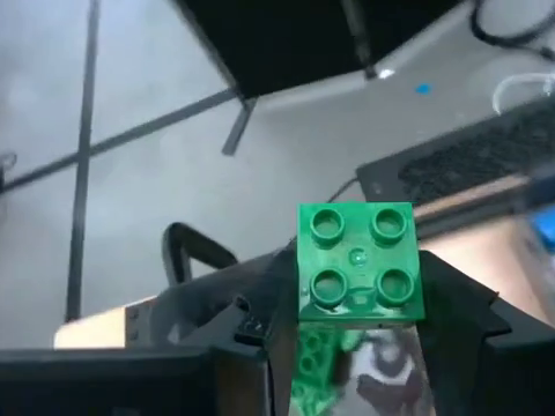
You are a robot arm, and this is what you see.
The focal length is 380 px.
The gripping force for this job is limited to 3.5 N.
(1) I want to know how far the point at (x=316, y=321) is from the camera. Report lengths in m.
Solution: 0.093
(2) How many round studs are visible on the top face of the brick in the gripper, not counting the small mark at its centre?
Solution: Four round studs are visible on its top face.
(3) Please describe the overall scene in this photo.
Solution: A gripper with dark jaws holds a toy brick in front of the camera, with more pieces of a similar colour visible below it. The blurred background shows a pale floor crossed by dark lines, along with dark equipment and cables.
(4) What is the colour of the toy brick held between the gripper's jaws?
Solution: The held toy brick is green.
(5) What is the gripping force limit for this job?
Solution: The gripping force limit is 3.5 N.
